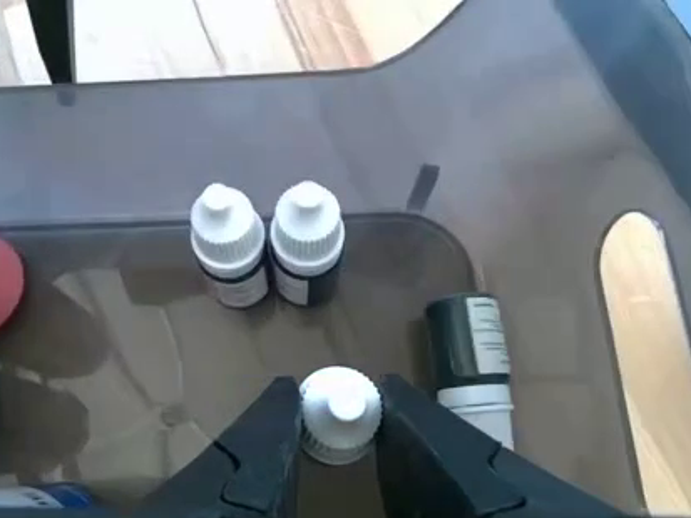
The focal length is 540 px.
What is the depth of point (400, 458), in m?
0.082
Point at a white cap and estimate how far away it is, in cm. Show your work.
Pixel: (338, 391)
Opposite edges: (340, 366), (340, 463)
Span in pixels = 463 - 366 = 97 px
Physical span ~ 1.8 cm
Distance = focal length * physical span / span in pixels = 540 * 1.8 / 97 = 10.0 cm
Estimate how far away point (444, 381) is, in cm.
13.7
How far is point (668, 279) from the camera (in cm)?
15.1
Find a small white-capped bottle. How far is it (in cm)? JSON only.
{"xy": [226, 223], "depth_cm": 11.8}
